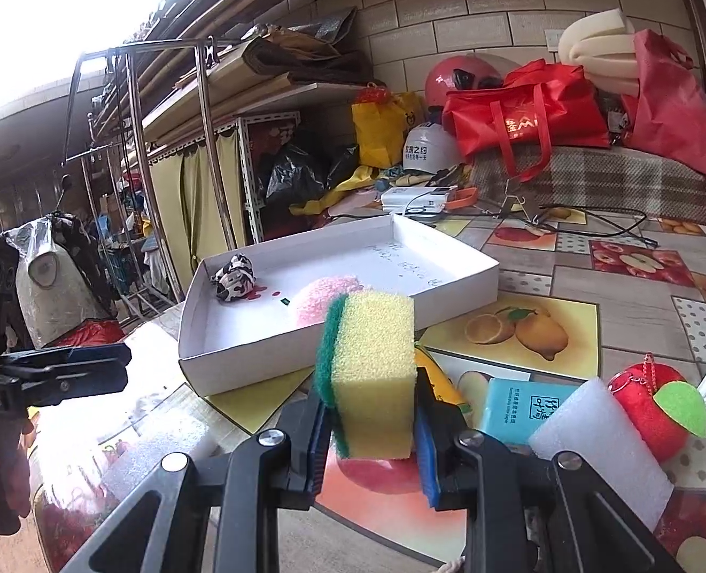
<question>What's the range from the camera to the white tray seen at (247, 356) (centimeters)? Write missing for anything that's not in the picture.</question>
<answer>~23.5 centimeters</answer>
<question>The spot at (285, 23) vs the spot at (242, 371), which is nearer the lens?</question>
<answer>the spot at (242, 371)</answer>
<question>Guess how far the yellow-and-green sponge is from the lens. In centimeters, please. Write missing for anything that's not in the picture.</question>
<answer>~8.9 centimeters</answer>
